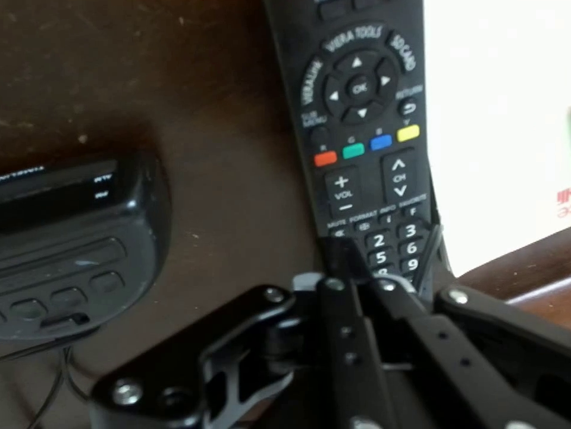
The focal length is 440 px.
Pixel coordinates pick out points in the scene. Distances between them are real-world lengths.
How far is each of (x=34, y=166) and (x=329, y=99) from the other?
0.370 ft

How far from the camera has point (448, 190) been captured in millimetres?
209

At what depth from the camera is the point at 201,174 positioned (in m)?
0.19

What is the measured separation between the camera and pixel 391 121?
0.531ft

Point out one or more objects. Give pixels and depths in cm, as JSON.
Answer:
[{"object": "black clock", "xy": [31, 244], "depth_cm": 14.1}]

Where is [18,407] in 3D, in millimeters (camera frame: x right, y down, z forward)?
(-163, 118, 254)

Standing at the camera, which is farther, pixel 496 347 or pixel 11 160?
pixel 11 160

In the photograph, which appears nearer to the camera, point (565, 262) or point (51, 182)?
point (51, 182)

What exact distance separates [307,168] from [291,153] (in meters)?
0.02

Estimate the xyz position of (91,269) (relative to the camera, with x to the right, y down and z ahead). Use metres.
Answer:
(-0.070, 0.020, 0.153)

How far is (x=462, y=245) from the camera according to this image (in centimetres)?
23.0

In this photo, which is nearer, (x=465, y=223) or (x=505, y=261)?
(x=465, y=223)

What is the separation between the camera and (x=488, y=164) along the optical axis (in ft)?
0.67

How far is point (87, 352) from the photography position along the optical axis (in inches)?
9.36

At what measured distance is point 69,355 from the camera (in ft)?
0.76

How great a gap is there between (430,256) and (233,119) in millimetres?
107

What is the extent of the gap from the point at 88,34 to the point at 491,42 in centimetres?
14.8

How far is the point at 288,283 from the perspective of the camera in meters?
0.23
